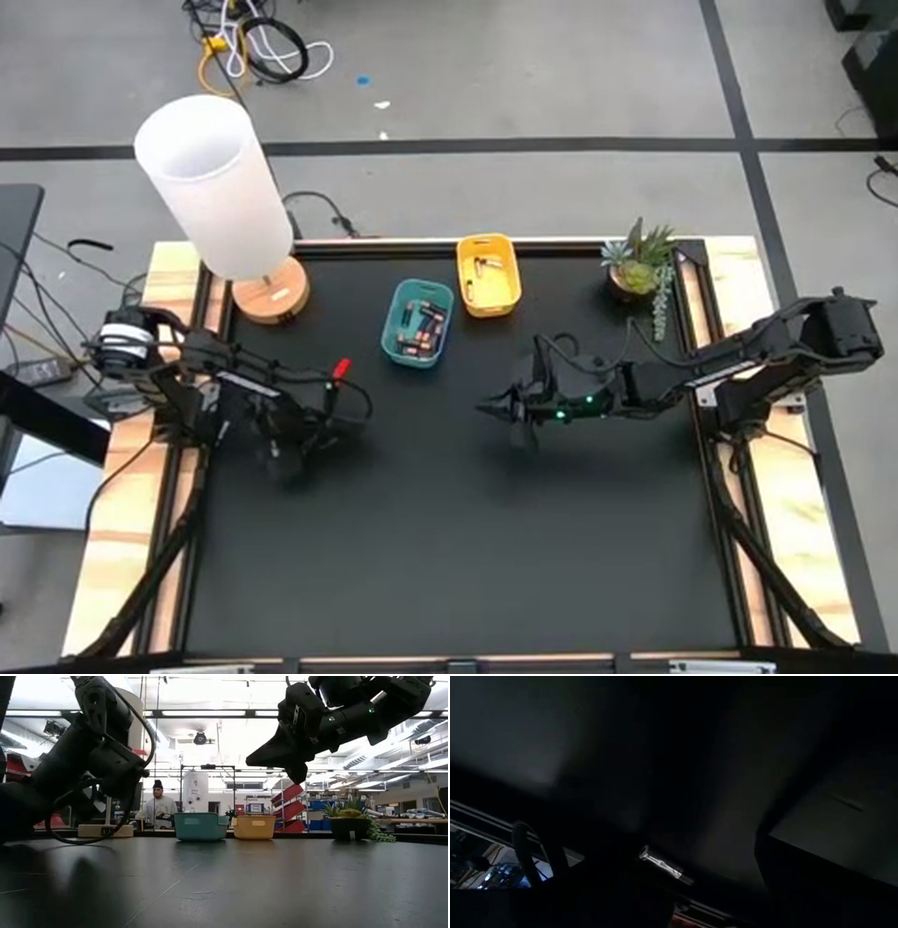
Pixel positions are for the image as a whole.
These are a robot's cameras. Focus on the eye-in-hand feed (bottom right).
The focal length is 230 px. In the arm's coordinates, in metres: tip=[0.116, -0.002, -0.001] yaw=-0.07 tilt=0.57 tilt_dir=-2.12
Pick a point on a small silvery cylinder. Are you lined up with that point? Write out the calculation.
Small silvery cylinder: pixel (660, 864)
Spot straight below the gripper: (701, 823)
Error right in the picture ≈ -0.025 m
Error up in the picture ≈ -0.051 m
Picture right, in the arm's axes = (cos(yaw), sin(yaw)) = (cos(-0.07), sin(-0.07)) = (0.998, -0.070)
Picture up, in the arm's axes = (-sin(yaw), cos(yaw)) = (0.070, 0.998)
Move = error right × picture right + error up × picture up = -0.025 × (0.998, -0.070) + (-0.051) × (0.070, 0.998) = (-0.029, -0.049) m
New position = tip + move = (0.116, -0.002) + (-0.029, -0.049) = (0.087, -0.051) m
Length of the move = √((-0.029)² + (-0.049)²) = 0.057 m
Lined up (within 0.02 m)? 0.057 ≥ 0.02, so no
